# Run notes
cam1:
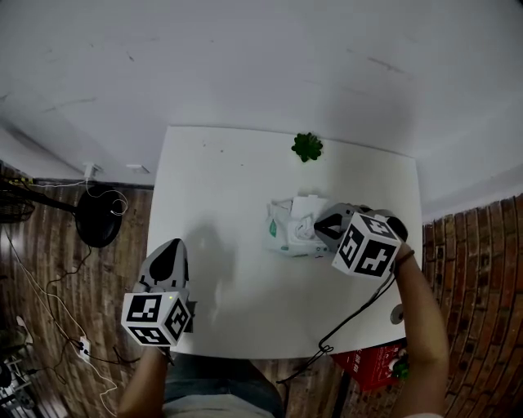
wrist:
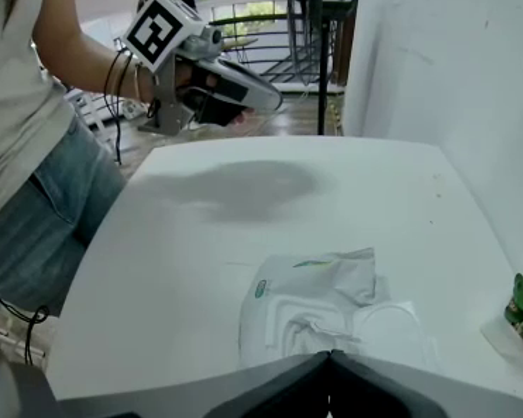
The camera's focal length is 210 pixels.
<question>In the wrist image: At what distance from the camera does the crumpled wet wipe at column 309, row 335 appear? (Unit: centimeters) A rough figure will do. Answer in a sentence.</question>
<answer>The crumpled wet wipe at column 309, row 335 lies at roughly 13 cm from the camera.</answer>
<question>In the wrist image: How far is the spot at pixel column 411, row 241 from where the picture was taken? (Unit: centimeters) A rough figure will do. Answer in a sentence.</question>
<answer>The spot at pixel column 411, row 241 is at a depth of 20 cm.</answer>
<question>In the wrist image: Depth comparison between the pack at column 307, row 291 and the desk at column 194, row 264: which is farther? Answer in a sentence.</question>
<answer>Between the pack at column 307, row 291 and the desk at column 194, row 264, the greater distance from the camera belongs to the desk.</answer>
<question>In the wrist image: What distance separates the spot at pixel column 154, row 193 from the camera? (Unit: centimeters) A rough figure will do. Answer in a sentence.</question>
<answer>Along the camera's viewing axis, the spot at pixel column 154, row 193 is 34 cm out.</answer>
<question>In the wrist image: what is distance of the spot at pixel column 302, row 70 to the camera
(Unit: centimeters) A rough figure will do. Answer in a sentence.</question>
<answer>From where the picture was taken, the spot at pixel column 302, row 70 is about 258 cm away.</answer>
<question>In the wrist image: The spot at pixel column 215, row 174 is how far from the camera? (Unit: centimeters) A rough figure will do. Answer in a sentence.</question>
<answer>Relative to the camera, the spot at pixel column 215, row 174 sits at a depth of 35 cm.</answer>
